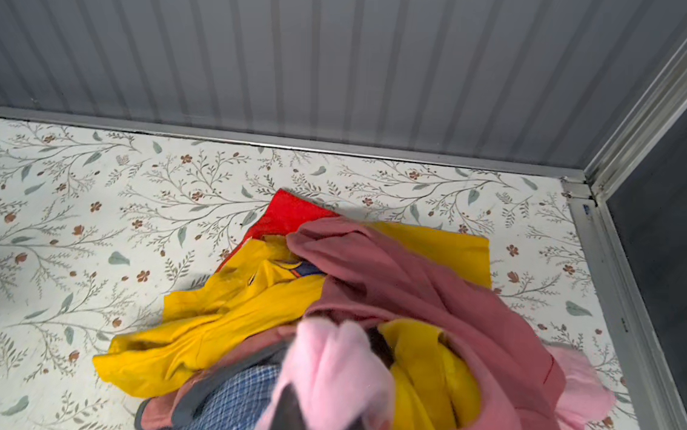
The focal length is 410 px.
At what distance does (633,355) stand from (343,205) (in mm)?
411

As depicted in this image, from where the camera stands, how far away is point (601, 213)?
0.70 metres

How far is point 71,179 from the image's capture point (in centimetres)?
60.2

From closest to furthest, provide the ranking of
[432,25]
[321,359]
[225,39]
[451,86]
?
1. [321,359]
2. [432,25]
3. [225,39]
4. [451,86]

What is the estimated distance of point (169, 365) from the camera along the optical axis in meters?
0.42

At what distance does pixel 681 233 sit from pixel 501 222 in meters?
0.21

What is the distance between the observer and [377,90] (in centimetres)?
61.7

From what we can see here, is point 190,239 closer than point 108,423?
No

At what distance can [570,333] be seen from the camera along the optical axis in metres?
0.54

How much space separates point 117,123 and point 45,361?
0.39 meters

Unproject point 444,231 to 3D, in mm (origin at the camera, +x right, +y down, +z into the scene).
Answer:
(137, 19, 578)

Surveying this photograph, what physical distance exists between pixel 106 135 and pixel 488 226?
628 millimetres

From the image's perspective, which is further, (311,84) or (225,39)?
(311,84)

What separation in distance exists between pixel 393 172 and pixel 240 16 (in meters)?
0.32

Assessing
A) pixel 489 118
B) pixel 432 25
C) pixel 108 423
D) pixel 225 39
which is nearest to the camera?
pixel 108 423

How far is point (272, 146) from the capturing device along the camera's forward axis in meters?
0.67

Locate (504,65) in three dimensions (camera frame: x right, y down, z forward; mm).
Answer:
(223, -198, 569)

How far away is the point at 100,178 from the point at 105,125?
0.13 meters

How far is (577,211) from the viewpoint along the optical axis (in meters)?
0.67

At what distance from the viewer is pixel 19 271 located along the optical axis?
20.51 inches

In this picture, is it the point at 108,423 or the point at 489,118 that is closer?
the point at 108,423

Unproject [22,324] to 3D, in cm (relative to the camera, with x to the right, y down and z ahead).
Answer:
(-39.2, 12.4, 48.7)

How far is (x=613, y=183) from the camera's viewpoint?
69.2 cm
